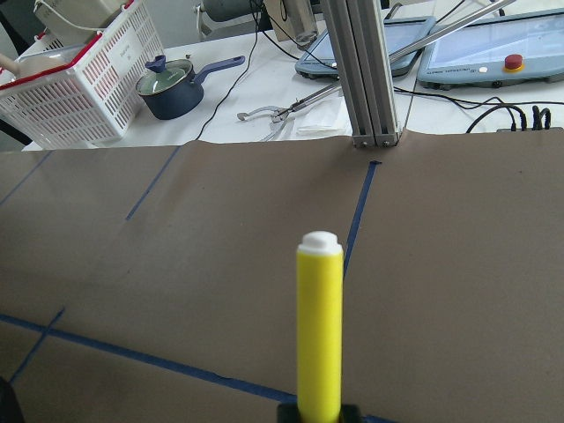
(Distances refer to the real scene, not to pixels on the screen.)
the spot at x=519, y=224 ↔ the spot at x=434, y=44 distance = 578 millimeters
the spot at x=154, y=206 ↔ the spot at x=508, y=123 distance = 615 millimeters
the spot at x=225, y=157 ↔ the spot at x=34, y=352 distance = 410 millimeters
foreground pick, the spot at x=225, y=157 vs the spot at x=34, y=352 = The spot at x=34, y=352
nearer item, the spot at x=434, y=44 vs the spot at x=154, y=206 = The spot at x=154, y=206
